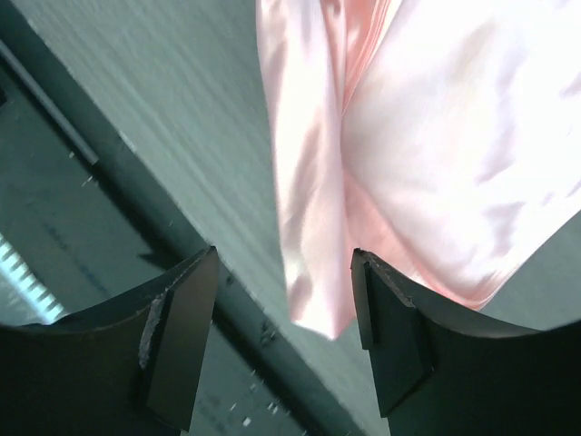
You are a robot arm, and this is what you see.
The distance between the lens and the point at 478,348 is 5 cm.
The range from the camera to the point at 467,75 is 21 cm.
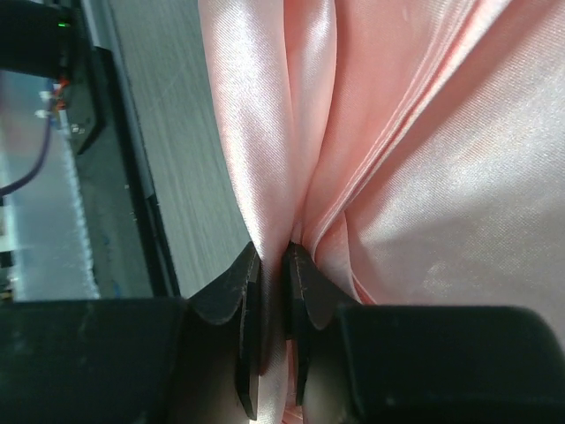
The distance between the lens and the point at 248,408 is 9 cm.
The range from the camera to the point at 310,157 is 13 cm.
